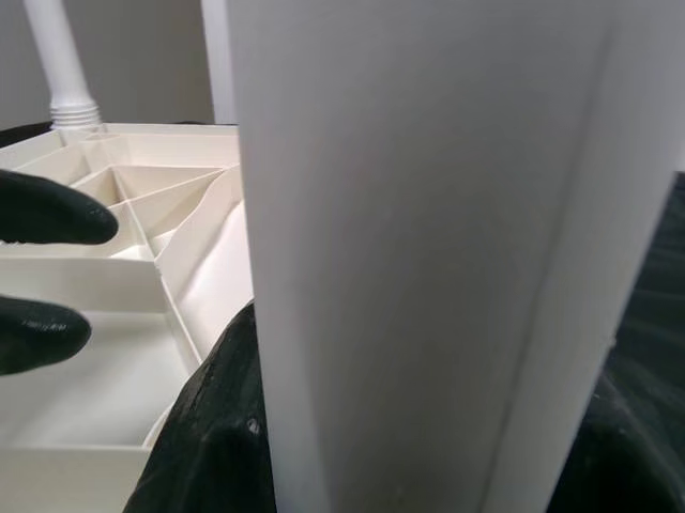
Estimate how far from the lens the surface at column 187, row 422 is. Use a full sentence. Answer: From the lens, the surface at column 187, row 422 is about 5.7 cm away.
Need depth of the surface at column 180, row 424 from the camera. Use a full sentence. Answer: The distance between the lens and the surface at column 180, row 424 is 5.7 cm.
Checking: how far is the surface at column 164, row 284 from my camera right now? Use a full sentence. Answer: The surface at column 164, row 284 appears at a camera distance of 21.2 cm.
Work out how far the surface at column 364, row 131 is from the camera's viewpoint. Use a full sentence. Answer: The surface at column 364, row 131 sits 4.8 cm from the camera.
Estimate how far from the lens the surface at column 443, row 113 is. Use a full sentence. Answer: The estimated depth of the surface at column 443, row 113 from the camera is 4.7 cm.
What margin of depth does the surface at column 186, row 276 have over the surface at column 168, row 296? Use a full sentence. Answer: The additional distance from the camera to the surface at column 186, row 276, beyond the surface at column 168, row 296, is 5.1 cm.
